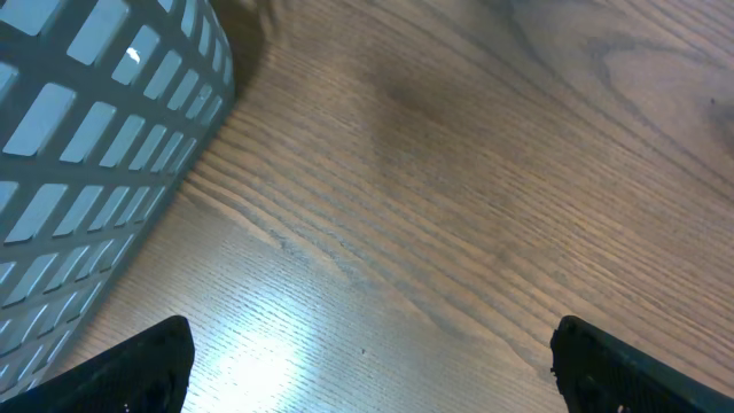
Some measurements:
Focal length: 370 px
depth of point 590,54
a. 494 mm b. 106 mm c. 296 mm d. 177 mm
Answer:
c
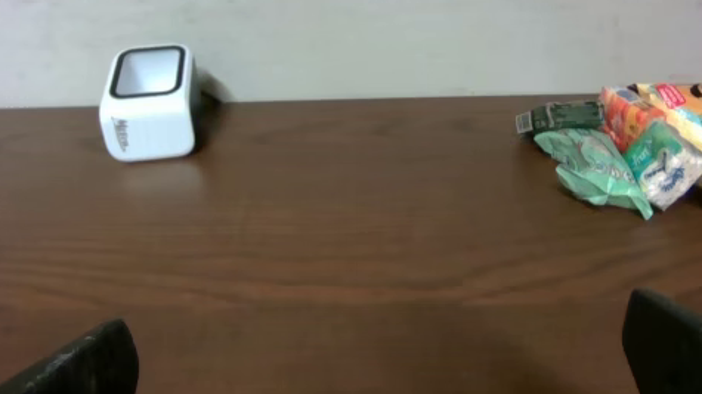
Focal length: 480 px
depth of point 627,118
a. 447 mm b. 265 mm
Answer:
a
